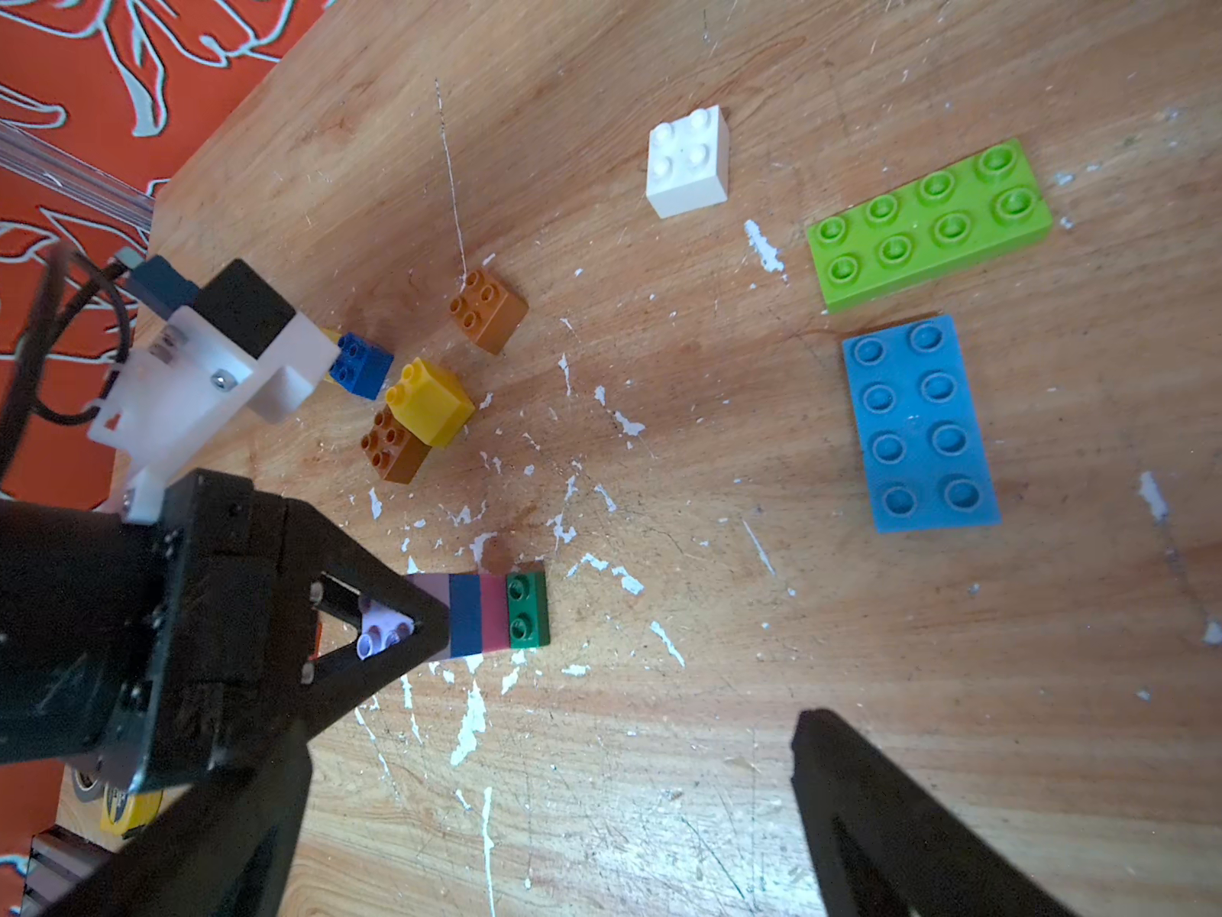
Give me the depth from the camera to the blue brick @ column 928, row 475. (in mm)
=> ~164 mm.
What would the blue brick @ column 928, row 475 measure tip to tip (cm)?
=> ~6.4 cm.
